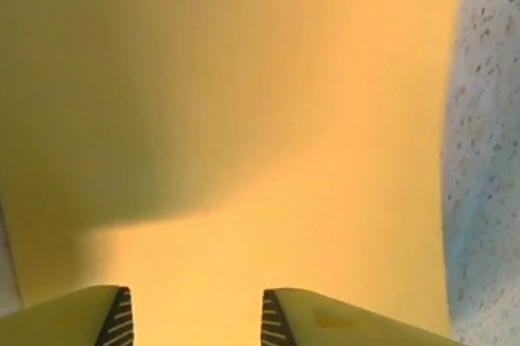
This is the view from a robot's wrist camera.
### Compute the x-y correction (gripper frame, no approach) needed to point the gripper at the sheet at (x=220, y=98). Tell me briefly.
The gripper should go 3 mm right and 34 mm up.

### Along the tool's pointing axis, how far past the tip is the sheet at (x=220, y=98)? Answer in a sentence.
The approach-axis offset between the TCP and the sheet at (x=220, y=98) is 8 mm.

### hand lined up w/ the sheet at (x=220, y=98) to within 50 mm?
Yes.

